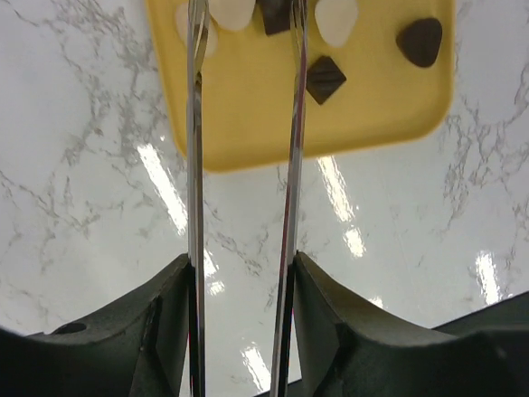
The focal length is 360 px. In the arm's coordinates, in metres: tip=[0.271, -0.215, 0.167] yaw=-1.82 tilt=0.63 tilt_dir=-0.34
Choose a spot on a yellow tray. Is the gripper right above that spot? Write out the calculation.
Yellow tray: at (391, 101)
Where the gripper would land: (230, 191)
Offset right in the picture ≈ 0.131 m
Offset up in the picture ≈ 0.073 m
Picture right, in the arm's axes = (cos(yaw), sin(yaw)) = (cos(-1.82), sin(-1.82)) = (-0.247, -0.969)
Picture up, in the arm's axes = (-sin(yaw), cos(yaw)) = (0.969, -0.247)
Move = offset right × picture right + offset up × picture up = 0.131 × (-0.247, -0.969) + 0.073 × (0.969, -0.247) = (0.038, -0.145) m
Target = tip + move = (0.271, -0.215) + (0.038, -0.145) = (0.309, -0.360) m
Distance to move = √(0.038² + (-0.145)²) = 0.150 m
Lined up (within 0.02 m)? 0.150 ≥ 0.02, so no
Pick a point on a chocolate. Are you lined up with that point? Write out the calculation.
Chocolate: at (419, 40)
Where the gripper would land: (230, 191)
Offset right in the picture ≈ 0.136 m
Offset up in the picture ≈ 0.114 m
Picture right, in the arm's axes = (cos(yaw), sin(yaw)) = (cos(-1.82), sin(-1.82)) = (-0.247, -0.969)
Picture up, in the arm's axes = (-sin(yaw), cos(yaw)) = (0.969, -0.247)
Move = offset right × picture right + offset up × picture up = 0.136 × (-0.247, -0.969) + 0.114 × (0.969, -0.247) = (0.077, -0.160) m
Target = tip + move = (0.271, -0.215) + (0.077, -0.160) = (0.348, -0.375) m
Distance to move = √(0.077² + (-0.160)²) = 0.178 m
Lined up (within 0.02 m)? 0.178 ≥ 0.02, so no
